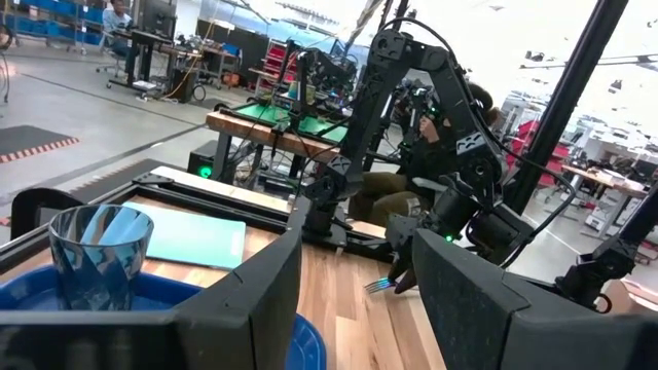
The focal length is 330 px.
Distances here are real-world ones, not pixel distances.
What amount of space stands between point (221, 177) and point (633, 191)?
16.879 feet

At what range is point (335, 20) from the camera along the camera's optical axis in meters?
4.767

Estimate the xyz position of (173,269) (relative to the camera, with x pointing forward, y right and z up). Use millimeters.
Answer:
(480, -229, -119)

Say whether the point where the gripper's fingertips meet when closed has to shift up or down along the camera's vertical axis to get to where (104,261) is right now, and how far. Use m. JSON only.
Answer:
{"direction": "down", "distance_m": 0.053}

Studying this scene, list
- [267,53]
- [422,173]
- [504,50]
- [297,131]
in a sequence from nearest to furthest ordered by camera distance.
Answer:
[297,131] → [422,173] → [504,50] → [267,53]

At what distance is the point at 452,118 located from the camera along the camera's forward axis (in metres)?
0.512

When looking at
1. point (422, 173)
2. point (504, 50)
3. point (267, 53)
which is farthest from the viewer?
point (267, 53)

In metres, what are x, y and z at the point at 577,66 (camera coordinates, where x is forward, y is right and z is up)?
(0.580, 0.434, 0.214)

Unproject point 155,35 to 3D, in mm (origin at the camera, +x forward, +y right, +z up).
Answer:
(4726, -2514, 2181)

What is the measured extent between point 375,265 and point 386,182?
5.379ft

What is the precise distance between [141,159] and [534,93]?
15.531ft

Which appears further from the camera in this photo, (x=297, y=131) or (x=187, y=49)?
(x=187, y=49)

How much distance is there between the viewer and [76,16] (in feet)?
14.765

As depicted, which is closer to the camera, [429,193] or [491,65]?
[429,193]

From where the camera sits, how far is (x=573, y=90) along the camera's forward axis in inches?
23.25

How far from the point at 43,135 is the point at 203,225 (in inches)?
120.26

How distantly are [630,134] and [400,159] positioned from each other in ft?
13.931

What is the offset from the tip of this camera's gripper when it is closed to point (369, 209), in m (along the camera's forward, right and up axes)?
(2.191, 0.254, -0.130)

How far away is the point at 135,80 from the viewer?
4.929 metres

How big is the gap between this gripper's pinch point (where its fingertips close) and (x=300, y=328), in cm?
35.7

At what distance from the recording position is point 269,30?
16.090ft

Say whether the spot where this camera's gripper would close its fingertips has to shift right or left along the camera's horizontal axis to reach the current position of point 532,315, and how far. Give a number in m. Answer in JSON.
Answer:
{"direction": "right", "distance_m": 0.025}

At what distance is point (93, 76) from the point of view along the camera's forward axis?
5053 millimetres

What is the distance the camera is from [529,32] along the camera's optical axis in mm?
4156

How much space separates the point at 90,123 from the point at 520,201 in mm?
3838

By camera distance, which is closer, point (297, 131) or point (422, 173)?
point (297, 131)

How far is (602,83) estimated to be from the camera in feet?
13.930
